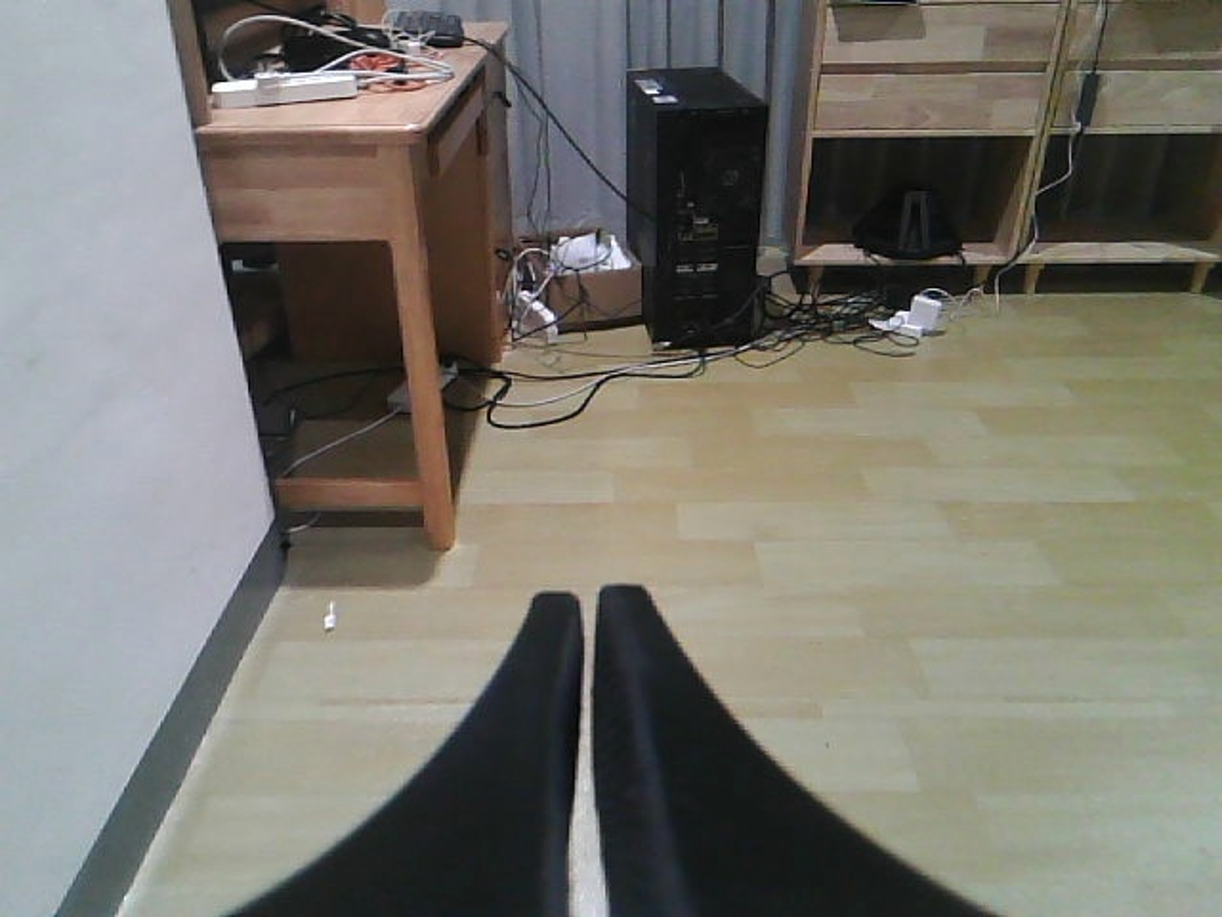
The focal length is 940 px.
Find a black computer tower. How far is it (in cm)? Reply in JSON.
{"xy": [697, 128], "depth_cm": 209.4}
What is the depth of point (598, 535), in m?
1.690
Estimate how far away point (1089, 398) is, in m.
2.103
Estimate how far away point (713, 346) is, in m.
2.381
